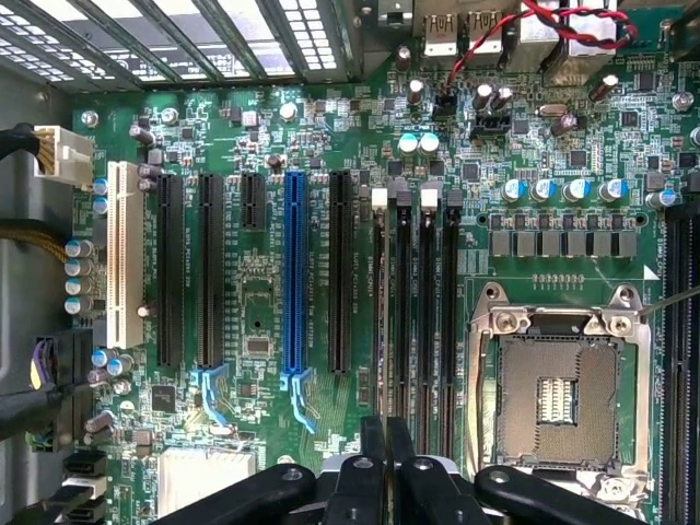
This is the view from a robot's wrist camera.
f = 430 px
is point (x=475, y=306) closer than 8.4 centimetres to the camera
No.
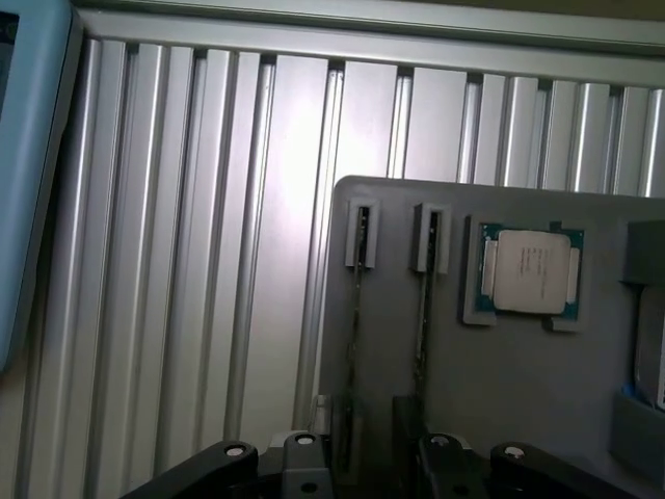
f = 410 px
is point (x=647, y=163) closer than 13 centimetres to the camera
No.
